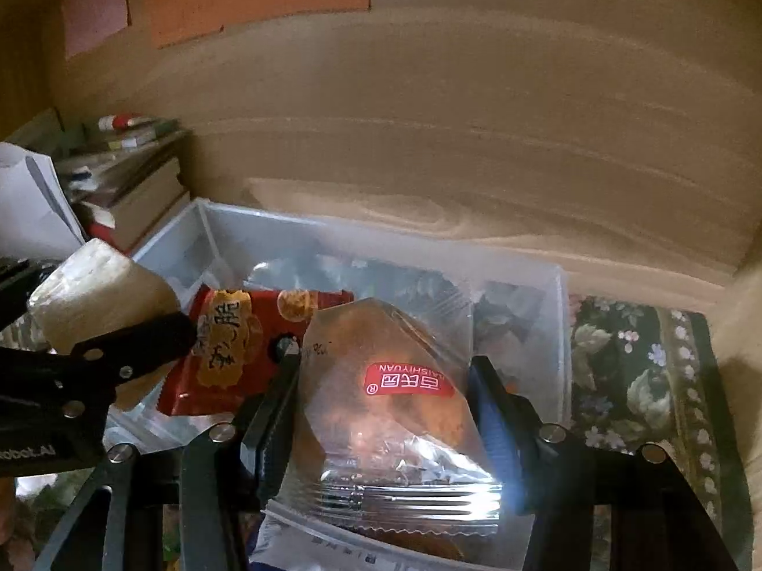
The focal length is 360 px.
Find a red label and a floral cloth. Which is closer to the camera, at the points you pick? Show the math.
Red label: at (386, 378), depth ≈ 9.0 cm
Floral cloth: at (643, 365), depth ≈ 20.4 cm
Compare the depths: 9.0 < 20.4
Closer: red label
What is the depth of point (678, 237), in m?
0.200
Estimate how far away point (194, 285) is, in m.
0.248
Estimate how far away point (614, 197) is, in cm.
20.5
